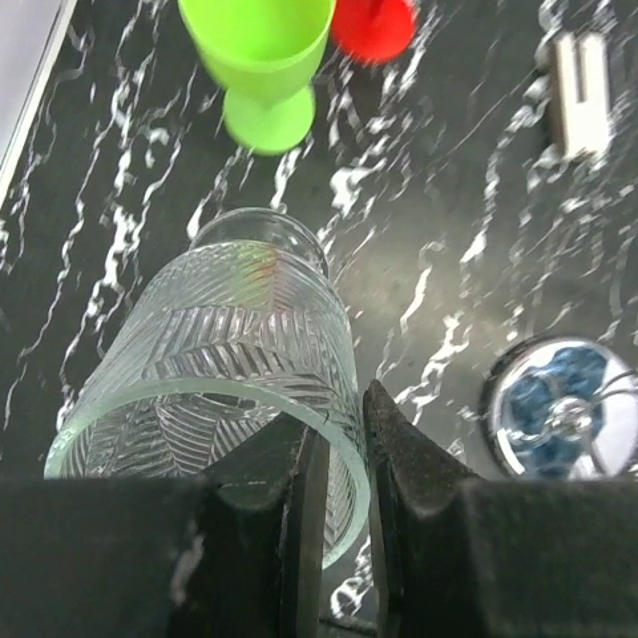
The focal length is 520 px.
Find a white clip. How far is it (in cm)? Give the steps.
Pixel: (580, 112)
Opposite edges: (578, 38), (582, 154)
Span in pixels = √((582 − 578)² + (154 − 38)²) = 116 px
True span ≈ 10.1 cm
Depth = focal length × true span ÷ span in pixels = 520 × 10.1 ÷ 116 = 45.3 cm
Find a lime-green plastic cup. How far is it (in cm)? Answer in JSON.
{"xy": [261, 47], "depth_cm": 35.1}
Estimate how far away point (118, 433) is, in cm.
13.1
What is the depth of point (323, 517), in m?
0.123
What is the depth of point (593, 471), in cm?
45.3
